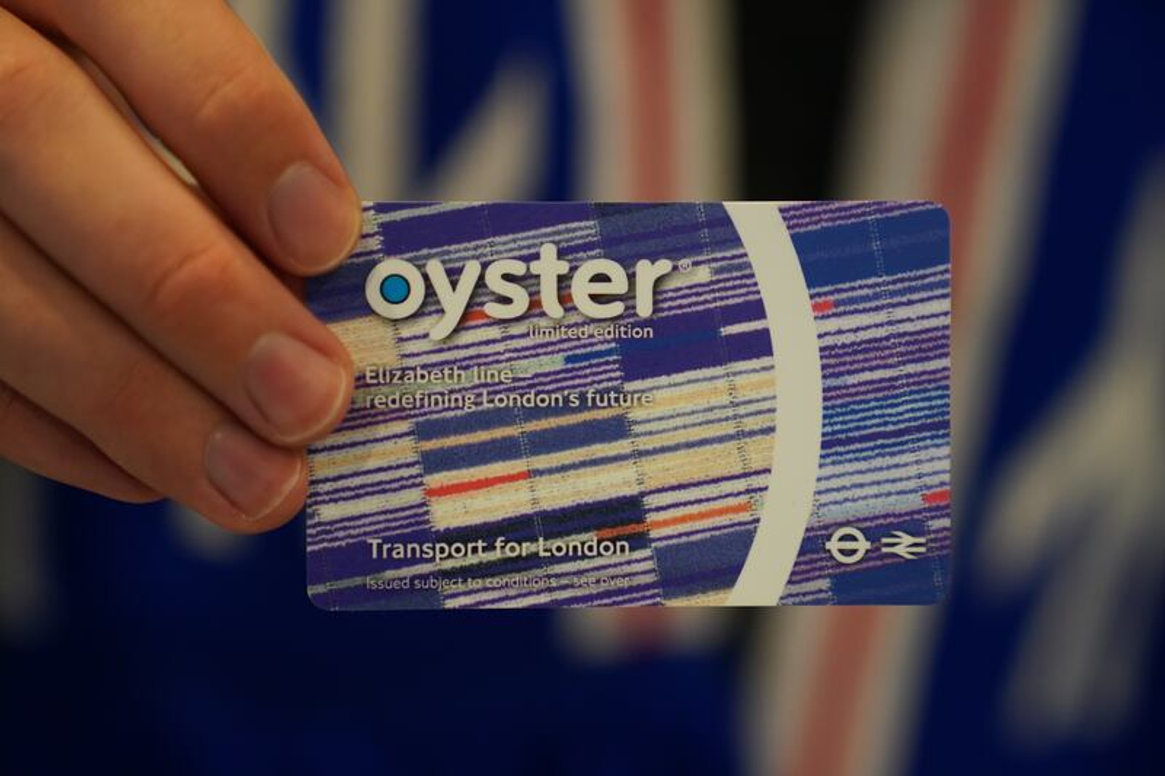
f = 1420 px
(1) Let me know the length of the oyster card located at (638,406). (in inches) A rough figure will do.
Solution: It comes to about 3 in.
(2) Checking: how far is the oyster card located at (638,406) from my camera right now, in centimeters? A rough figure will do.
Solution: 19 cm.
